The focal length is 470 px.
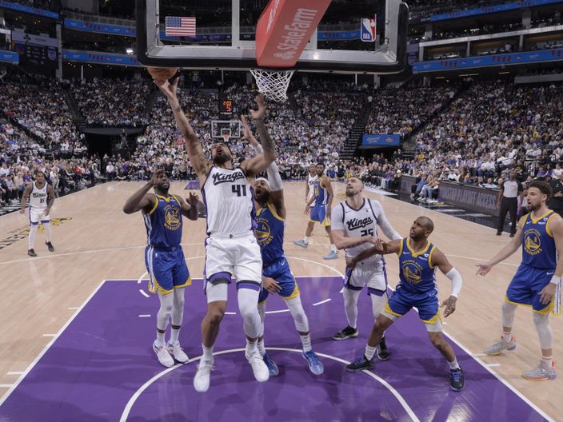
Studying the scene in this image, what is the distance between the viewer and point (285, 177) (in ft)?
102

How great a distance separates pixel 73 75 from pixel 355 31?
4154cm

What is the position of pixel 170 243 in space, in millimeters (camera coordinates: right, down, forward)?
(-1183, 346, 5022)

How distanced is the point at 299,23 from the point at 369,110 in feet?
115

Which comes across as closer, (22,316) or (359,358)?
(359,358)

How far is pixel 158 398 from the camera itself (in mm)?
4349

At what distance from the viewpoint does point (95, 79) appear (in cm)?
3943

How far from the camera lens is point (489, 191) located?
1705cm

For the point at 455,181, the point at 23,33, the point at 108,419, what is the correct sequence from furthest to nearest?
1. the point at 23,33
2. the point at 455,181
3. the point at 108,419

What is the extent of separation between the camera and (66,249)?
1080cm

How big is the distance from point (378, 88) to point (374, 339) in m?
38.5

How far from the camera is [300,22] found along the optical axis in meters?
5.03

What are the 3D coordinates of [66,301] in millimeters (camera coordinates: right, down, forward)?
(-3287, 1389, 7155)

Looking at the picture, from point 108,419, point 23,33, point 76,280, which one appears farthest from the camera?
point 23,33

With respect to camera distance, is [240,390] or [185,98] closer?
[240,390]

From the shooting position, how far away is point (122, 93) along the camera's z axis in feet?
127

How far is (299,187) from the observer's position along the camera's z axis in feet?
85.3

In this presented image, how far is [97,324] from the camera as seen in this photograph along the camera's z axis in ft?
20.3

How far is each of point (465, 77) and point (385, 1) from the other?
122 ft

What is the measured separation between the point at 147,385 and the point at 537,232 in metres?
4.17

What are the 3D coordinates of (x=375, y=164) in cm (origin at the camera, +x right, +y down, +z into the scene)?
(555, -277, 2819)

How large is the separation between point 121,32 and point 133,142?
970cm
